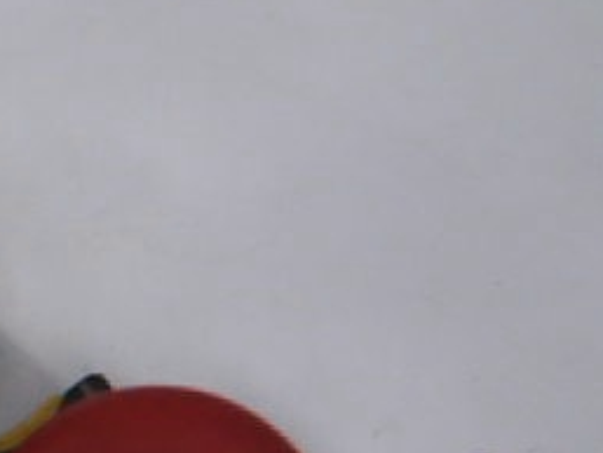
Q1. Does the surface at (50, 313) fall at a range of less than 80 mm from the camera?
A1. no

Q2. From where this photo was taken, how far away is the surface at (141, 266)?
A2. 193 mm

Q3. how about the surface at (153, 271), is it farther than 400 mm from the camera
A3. no

